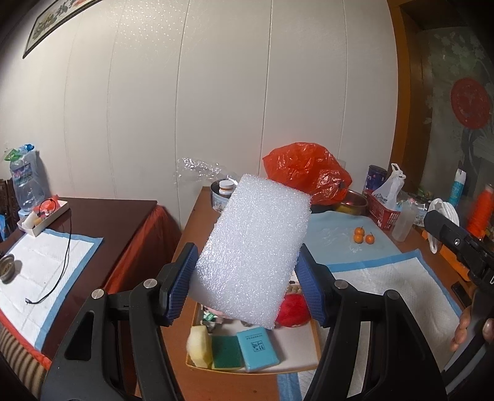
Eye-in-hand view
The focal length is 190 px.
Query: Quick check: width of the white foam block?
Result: I'd estimate 0.05 m.
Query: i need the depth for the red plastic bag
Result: Maybe 0.64 m.
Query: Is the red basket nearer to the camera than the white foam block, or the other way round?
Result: Closer: the white foam block
